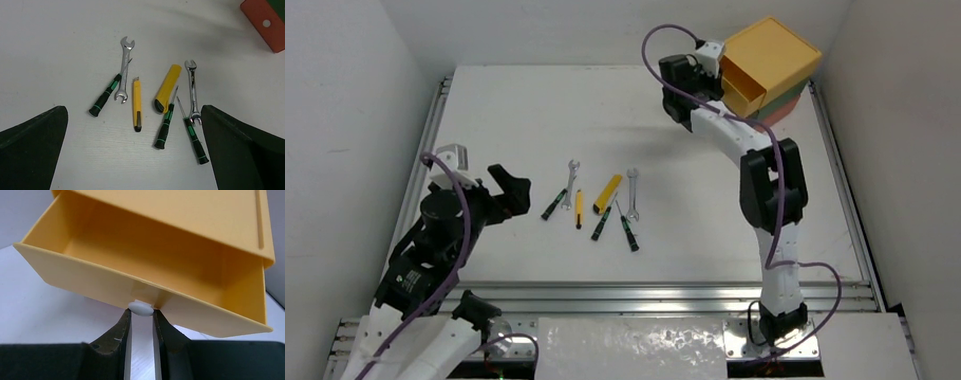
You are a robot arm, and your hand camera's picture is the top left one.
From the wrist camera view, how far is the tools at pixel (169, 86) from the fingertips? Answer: 32.8 centimetres
